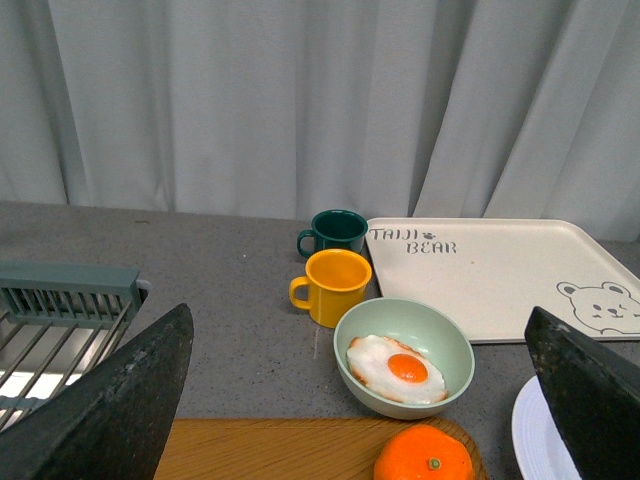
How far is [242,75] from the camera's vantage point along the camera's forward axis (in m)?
0.554

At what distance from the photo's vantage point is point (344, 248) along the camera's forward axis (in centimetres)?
52.3

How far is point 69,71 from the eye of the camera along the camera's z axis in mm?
548

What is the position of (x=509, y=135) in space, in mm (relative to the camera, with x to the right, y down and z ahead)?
(293, -170, 612)

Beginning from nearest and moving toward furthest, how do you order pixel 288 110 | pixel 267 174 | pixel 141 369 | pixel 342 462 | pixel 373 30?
pixel 141 369
pixel 342 462
pixel 373 30
pixel 288 110
pixel 267 174

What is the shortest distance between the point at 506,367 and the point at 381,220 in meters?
0.313

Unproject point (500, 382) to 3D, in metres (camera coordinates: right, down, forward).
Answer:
(0.194, 0.147, 0.426)

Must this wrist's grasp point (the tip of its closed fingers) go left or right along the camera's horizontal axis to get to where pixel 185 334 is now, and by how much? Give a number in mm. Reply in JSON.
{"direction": "left", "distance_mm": 42}

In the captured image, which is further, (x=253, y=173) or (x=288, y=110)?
(x=253, y=173)

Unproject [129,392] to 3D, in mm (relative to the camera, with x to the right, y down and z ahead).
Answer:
(-34, 27, 72)

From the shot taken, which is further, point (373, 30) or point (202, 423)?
point (373, 30)

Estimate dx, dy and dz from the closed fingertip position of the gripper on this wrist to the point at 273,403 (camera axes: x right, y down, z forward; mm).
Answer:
(-55, 136, 288)

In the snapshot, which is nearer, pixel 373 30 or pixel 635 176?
pixel 373 30

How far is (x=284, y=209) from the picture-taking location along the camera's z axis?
26.70 inches

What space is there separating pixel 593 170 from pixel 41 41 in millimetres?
845

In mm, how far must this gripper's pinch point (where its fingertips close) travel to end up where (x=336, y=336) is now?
297

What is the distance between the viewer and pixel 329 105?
22.84 inches

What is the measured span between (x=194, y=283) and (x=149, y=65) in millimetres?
318

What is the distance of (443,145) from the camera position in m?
0.600

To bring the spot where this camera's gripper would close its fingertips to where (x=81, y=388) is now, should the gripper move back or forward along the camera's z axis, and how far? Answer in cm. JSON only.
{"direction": "back", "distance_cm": 3.3}

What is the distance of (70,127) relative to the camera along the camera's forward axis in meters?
0.624

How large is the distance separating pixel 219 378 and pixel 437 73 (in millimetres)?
489

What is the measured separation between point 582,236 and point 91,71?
80.8cm

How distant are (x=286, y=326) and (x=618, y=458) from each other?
42.2 centimetres

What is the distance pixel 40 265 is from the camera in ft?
1.772

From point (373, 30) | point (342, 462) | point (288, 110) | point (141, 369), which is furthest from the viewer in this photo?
point (288, 110)

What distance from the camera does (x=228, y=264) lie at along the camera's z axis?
57.7 cm
